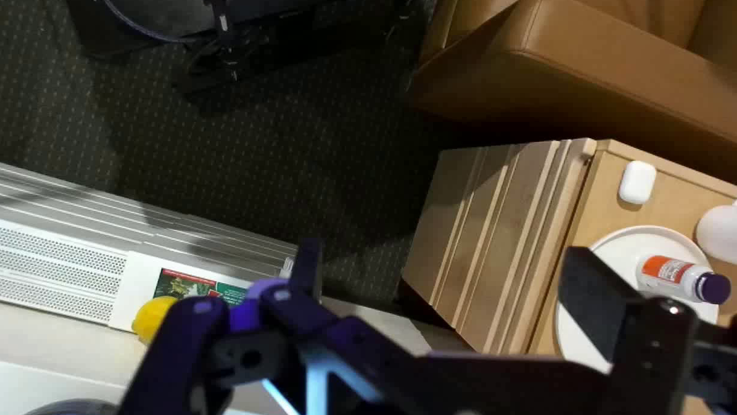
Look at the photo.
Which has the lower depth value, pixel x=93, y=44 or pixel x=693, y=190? Pixel x=693, y=190
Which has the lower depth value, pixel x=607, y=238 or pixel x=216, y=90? Pixel x=607, y=238
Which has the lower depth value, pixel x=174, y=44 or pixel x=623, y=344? Pixel x=623, y=344
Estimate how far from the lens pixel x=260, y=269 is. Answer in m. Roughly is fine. 0.77 m
